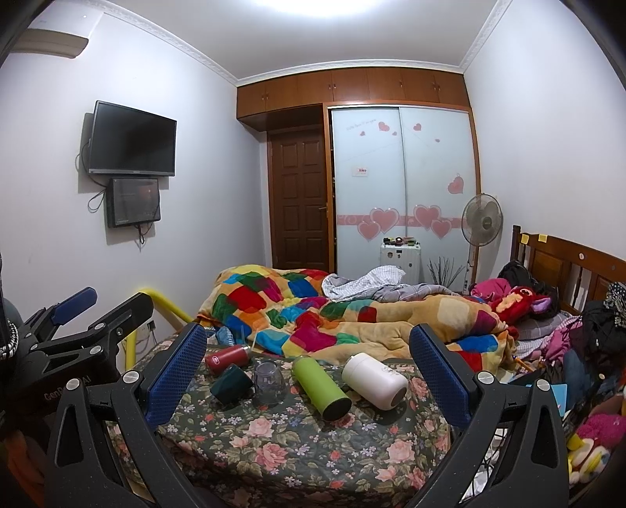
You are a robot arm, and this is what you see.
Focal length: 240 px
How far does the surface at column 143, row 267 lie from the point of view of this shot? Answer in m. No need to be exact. around 1.3 m
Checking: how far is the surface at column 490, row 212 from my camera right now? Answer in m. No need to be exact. around 1.4 m
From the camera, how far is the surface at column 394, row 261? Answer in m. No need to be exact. around 1.9 m
